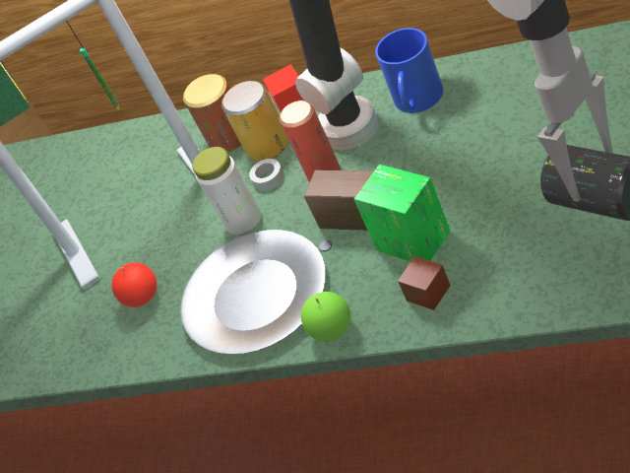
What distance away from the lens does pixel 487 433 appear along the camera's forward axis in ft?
7.584

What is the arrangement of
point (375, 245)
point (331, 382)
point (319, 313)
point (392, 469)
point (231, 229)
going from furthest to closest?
1. point (331, 382)
2. point (392, 469)
3. point (231, 229)
4. point (375, 245)
5. point (319, 313)

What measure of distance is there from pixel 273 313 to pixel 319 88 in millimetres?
339

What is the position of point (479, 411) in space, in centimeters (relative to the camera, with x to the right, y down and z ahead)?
(33.8, 35.8, 235.0)

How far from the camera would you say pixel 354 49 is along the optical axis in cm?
211.0

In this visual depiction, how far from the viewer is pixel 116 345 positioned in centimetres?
165.4

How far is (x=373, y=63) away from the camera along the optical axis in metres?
2.131

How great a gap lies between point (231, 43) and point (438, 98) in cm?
51.8

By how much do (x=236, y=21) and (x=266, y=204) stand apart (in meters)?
0.486

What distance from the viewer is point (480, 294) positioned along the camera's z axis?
4.920 ft

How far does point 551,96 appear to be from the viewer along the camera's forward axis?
124.4cm

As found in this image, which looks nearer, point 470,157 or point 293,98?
point 470,157

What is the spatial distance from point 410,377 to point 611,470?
479mm

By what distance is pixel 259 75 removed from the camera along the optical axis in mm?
2177

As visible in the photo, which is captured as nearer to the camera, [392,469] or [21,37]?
[21,37]

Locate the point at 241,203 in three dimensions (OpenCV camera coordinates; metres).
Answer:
(-0.107, -0.048, 1.673)

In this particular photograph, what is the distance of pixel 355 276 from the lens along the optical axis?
1590 mm

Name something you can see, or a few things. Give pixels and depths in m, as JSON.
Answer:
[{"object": "can", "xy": [308, 138], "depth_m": 1.653}]
